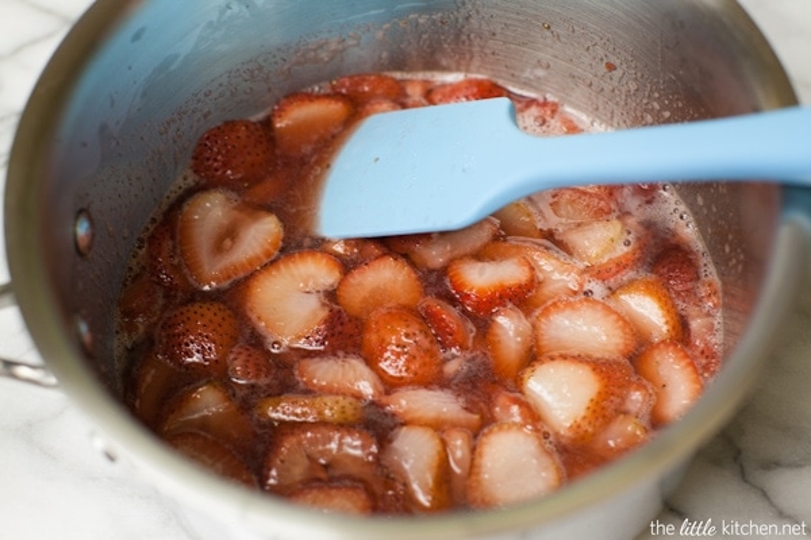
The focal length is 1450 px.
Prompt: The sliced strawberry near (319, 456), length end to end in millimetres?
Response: 31

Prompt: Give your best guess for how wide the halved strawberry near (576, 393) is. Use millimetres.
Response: 29

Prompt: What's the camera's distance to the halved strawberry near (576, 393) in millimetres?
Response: 406

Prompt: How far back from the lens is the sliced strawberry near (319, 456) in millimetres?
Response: 394

